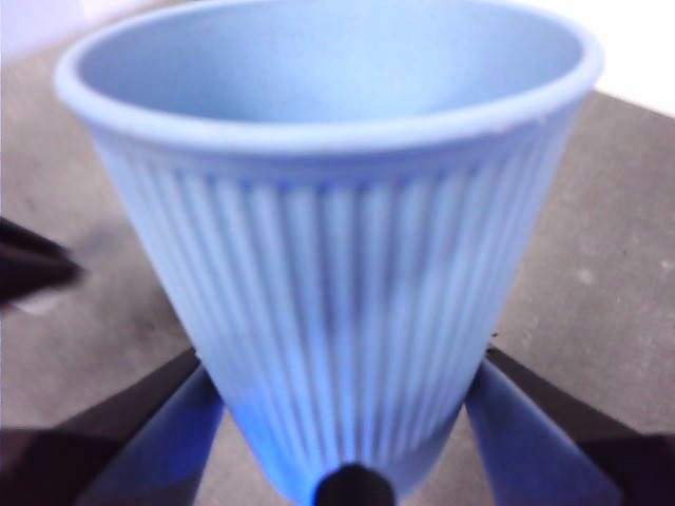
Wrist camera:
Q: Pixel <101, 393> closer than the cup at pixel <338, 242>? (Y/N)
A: N
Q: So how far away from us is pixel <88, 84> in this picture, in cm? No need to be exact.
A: 7 cm
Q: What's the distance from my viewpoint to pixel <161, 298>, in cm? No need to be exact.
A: 42 cm
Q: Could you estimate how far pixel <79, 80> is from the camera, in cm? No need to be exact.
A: 6 cm
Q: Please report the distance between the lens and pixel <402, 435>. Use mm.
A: 80 mm
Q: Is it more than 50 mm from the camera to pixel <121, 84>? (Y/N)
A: Y
